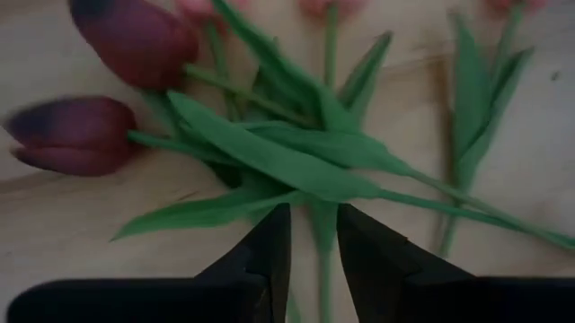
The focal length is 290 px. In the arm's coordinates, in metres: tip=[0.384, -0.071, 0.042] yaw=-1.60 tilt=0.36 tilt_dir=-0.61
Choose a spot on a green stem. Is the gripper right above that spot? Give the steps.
Green stem: at (321, 235)
Going straight down, the gripper lands at: (297, 200)
Gap right in the picture ~ 0.014 m
Gap up in the picture ~ -0.020 m
Picture right, in the arm's axes = (cos(yaw), sin(yaw)) = (cos(-1.60), sin(-1.60)) = (-0.029, -1.000)
Picture up, in the arm's axes = (-sin(yaw), cos(yaw)) = (1.000, -0.029)
Move = gap right * picture right + gap up * picture up = 0.014 * (-0.029, -1.000) + (-0.020) * (1.000, -0.029) = (-0.020, -0.013) m
New position = tip + move = (0.384, -0.071) + (-0.020, -0.013) = (0.364, -0.084) m
Length of the move = sqrt((-0.020)**2 + (-0.013)**2) = 0.024 m
Lined up (within 0.02 m)? 0.024 >= 0.02, so no
